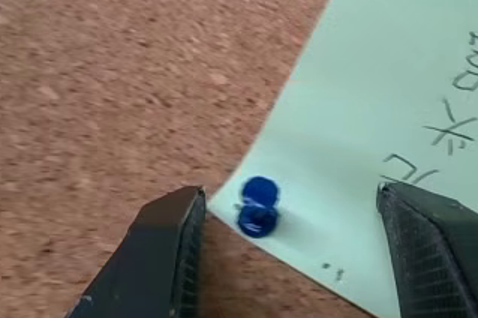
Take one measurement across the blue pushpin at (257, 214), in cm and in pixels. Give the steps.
Real size ≈ 1.1 cm
Edges: (254, 237), (264, 177)
Apparent size = √((264 − 254)² + (237 − 177)²) = 61 px
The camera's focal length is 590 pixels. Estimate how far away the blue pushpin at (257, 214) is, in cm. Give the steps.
Depth = focal length × real size ÷ apparent size = 590 × 1.1 ÷ 61 = 10.6 cm
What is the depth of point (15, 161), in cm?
11.3
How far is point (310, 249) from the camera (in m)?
0.108
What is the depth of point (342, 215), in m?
0.112
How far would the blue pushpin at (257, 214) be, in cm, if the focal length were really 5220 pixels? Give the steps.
Depth = focal length × real size ÷ apparent size = 5220 × 1.1 ÷ 61 = 94.1 cm
